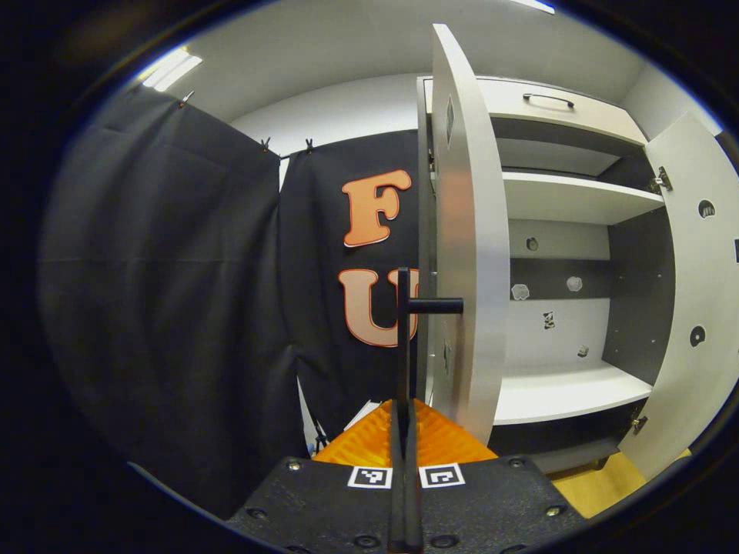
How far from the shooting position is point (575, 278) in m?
0.158

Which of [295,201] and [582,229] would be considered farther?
[295,201]

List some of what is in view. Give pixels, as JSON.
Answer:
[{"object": "white shoe cabinet", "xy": [566, 196]}, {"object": "dark handle", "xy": [549, 98]}]

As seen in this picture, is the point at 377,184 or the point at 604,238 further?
the point at 377,184

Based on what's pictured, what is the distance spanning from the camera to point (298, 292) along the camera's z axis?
34.9 centimetres

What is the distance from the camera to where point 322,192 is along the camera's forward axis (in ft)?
1.070

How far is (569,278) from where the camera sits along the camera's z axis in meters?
0.160

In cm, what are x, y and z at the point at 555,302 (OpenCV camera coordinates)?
(15.7, 2.4, 16.5)

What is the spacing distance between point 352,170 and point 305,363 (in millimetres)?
325

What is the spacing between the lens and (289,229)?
0.354 meters

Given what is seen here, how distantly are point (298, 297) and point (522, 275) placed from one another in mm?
290

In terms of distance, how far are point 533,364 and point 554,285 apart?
0.082 m

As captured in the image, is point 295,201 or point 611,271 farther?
point 295,201

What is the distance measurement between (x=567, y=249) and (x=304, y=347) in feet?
1.178

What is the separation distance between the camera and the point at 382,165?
298mm

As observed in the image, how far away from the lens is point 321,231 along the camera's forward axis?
330mm

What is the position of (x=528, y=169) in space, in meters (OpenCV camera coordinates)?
(0.134, -0.109, 0.162)

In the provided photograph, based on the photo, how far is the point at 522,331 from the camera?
176 millimetres
